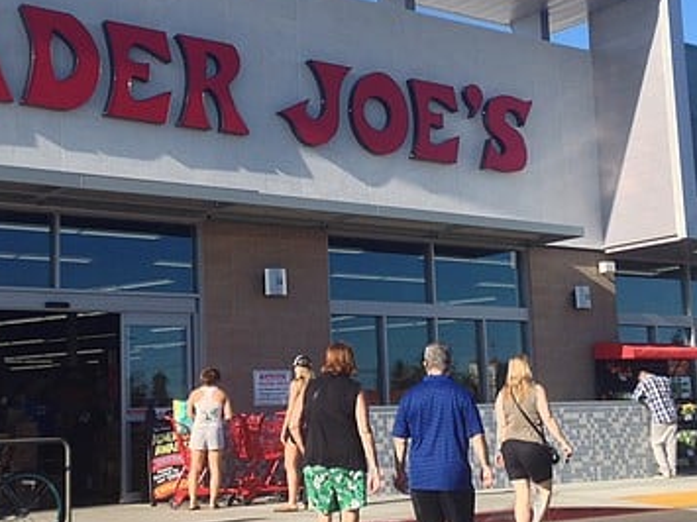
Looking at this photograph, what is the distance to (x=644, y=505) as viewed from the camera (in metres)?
14.5

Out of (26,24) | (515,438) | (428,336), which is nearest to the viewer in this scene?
(515,438)

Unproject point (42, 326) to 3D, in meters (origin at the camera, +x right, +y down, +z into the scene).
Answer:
(-3.76, 0.81, 15.13)

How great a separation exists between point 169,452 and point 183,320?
1.89m

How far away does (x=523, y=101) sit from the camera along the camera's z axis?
65.3ft

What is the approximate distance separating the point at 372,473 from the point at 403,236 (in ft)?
34.0

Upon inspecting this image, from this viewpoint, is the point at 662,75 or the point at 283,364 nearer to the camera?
the point at 283,364

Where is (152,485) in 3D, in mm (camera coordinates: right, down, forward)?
(-2384, 2728, 14973)

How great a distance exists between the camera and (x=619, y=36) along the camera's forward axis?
20.7m

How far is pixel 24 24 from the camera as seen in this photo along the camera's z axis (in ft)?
48.7

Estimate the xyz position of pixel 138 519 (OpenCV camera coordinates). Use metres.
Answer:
(-2.28, 2.80, 13.39)

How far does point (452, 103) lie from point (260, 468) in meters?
6.81

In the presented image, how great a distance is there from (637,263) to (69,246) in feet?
35.0

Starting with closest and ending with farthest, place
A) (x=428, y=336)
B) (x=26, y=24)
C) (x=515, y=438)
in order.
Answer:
1. (x=515, y=438)
2. (x=26, y=24)
3. (x=428, y=336)

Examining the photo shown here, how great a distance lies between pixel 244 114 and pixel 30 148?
3.13m

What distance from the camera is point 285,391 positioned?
16.6 metres

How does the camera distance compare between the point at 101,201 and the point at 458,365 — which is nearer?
the point at 101,201

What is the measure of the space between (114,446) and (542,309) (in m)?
7.48

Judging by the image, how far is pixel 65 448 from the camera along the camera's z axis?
10.9 m

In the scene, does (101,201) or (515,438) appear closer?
(515,438)

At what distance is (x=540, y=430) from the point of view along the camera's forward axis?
10870 mm

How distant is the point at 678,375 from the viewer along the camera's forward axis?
21693mm

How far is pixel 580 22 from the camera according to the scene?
71.2 feet
